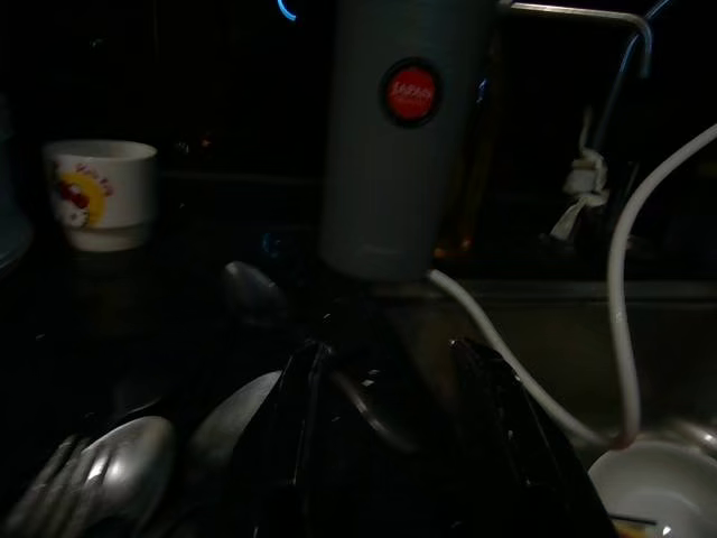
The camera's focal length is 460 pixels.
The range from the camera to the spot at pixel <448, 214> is 44.8cm.
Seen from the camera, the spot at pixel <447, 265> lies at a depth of 45.8cm.
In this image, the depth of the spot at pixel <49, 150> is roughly 35.0cm.
